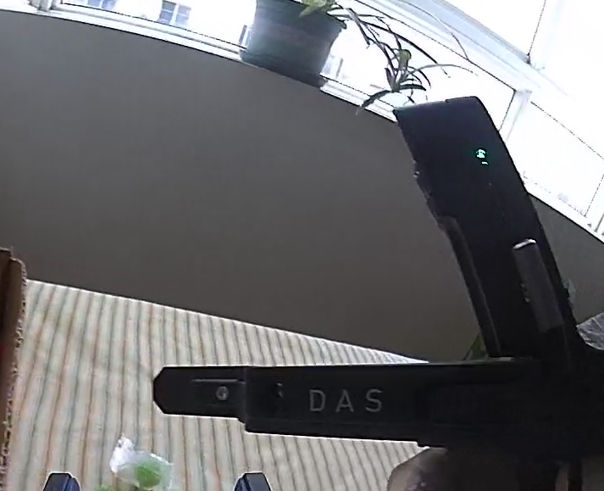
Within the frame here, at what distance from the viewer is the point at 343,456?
31.4 centimetres

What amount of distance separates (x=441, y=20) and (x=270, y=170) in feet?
3.706

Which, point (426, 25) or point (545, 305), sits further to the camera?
point (426, 25)

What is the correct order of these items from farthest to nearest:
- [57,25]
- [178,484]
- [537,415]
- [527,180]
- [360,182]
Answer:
[527,180], [360,182], [57,25], [178,484], [537,415]

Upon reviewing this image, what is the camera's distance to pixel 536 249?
12.6cm

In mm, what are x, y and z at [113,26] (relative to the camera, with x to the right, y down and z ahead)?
(-240, -318, 657)

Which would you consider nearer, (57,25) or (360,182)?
(57,25)

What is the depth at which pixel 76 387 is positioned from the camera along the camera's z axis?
26.6 cm

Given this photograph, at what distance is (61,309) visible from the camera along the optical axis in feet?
1.064

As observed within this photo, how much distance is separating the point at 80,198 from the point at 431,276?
2.125ft

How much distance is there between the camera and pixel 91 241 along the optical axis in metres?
0.760

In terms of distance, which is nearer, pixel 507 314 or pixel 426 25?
pixel 507 314

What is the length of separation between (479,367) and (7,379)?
17.0 centimetres

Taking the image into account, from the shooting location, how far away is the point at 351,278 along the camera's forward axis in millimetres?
939

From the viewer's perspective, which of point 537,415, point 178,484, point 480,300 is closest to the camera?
point 537,415

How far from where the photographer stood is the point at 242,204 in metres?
0.818

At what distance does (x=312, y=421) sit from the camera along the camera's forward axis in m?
0.134

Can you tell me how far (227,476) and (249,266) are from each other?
617 millimetres

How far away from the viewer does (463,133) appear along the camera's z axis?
5.74 inches

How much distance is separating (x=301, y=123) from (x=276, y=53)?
113 mm

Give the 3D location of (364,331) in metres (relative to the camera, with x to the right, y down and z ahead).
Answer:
(0.123, 0.160, 0.999)

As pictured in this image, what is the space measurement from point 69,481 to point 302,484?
20.4 cm

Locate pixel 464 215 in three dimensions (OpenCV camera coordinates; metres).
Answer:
(0.046, -0.010, 0.141)
